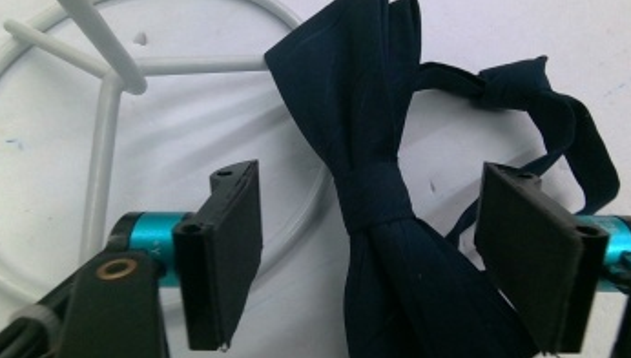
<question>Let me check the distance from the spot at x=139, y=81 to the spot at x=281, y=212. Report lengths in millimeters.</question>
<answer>58 mm</answer>
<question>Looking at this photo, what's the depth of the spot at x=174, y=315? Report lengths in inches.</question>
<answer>4.2 in</answer>
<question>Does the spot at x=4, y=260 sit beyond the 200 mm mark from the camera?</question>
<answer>no</answer>
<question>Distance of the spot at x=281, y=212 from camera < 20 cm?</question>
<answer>yes</answer>
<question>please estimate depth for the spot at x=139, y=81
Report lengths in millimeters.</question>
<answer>113 mm</answer>
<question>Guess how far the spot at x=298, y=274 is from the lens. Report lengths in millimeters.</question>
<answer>126 mm</answer>
